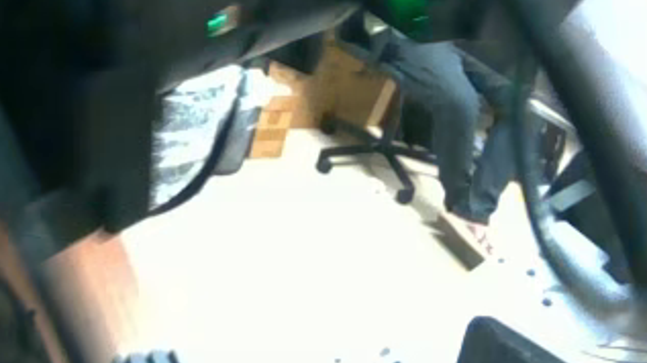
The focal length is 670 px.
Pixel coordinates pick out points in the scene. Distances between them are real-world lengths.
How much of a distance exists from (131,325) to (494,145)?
2.141m

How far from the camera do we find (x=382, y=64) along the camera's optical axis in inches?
102.52

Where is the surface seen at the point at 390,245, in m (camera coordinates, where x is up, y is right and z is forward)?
(-0.221, 0.224, 2.450)

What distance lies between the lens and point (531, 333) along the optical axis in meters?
0.392

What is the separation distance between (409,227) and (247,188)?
0.617 m

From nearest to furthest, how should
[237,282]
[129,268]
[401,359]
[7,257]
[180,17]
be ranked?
[7,257] → [180,17] → [401,359] → [129,268] → [237,282]

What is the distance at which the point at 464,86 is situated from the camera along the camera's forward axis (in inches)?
97.80

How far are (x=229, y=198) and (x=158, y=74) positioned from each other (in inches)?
90.94

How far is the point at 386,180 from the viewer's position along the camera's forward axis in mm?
2867

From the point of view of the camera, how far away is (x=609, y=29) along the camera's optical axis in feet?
0.940

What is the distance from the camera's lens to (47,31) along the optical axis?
0.120m

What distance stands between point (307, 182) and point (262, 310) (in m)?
0.806

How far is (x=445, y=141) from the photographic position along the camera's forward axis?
102.08 inches

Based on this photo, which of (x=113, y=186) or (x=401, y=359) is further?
(x=401, y=359)

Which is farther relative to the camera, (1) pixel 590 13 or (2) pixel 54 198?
(1) pixel 590 13

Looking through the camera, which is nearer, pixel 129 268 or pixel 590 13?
pixel 590 13

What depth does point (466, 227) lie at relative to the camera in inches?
105.31

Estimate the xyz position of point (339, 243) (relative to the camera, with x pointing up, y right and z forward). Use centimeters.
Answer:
(-21.0, 4.6, 237.1)

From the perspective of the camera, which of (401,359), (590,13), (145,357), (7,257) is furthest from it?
(145,357)

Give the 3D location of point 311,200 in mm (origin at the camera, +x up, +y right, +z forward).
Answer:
(-70, -56, 2575)

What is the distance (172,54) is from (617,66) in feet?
0.712

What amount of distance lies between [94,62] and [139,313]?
55.8cm

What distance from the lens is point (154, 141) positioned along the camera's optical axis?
13.7 centimetres
